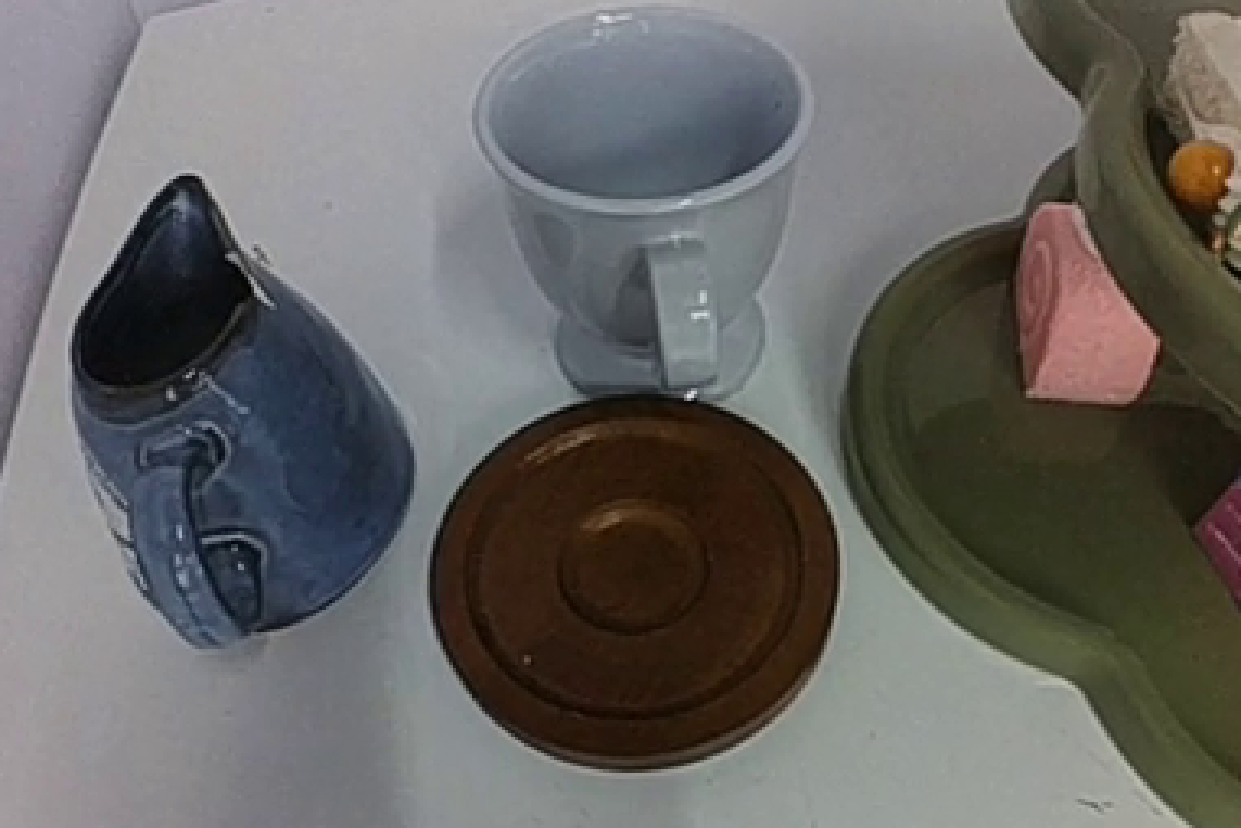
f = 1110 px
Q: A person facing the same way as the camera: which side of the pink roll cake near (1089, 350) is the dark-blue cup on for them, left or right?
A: Left
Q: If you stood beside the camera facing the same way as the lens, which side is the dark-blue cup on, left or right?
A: Left
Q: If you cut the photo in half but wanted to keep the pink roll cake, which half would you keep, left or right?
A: Right
